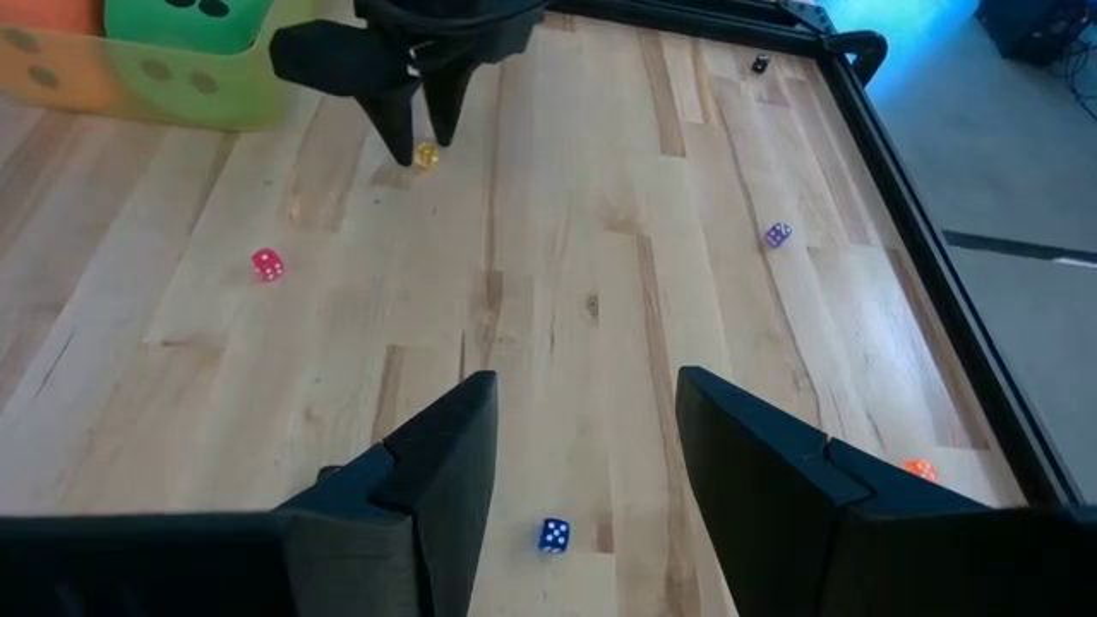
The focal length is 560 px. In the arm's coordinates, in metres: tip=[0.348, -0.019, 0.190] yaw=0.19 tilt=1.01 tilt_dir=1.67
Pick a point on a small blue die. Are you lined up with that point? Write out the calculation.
Small blue die: at (554, 540)
Spot straight below the gripper: (510, 589)
Error right in the image ≈ 0.020 m
Error up in the image ≈ 0.021 m
Image right, in the arm's axes = (cos(yaw), sin(yaw)) = (cos(0.19), sin(0.19)) = (0.982, 0.189)
Image up, in the arm's axes = (-sin(yaw), cos(yaw)) = (-0.189, 0.982)
Move = error right × image right + error up × image up = 0.020 × (0.982, 0.189) + 0.021 × (-0.189, 0.982) = (0.016, 0.024) m
New position = tip + move = (0.348, -0.019) + (0.016, 0.024) = (0.364, 0.005) m
Distance to move = √(0.016² + 0.024²) = 0.029 m
Lined up (within 0.02 m)? 0.029 ≥ 0.02, so no
